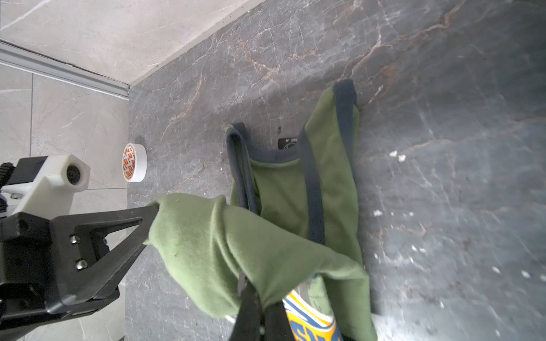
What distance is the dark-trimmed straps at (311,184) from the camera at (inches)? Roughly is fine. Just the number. 8
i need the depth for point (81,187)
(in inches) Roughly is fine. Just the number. 8
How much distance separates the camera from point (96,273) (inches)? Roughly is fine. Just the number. 6
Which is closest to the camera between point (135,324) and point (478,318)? point (478,318)
